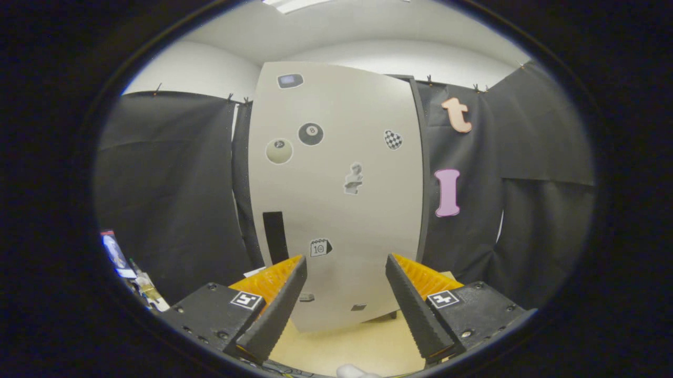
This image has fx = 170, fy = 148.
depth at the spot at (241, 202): 121.3 centimeters
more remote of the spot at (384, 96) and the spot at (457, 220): The spot at (457, 220)
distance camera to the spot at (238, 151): 121.9 centimeters
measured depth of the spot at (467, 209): 90.1 centimeters
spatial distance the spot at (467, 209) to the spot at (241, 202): 165.2 centimeters
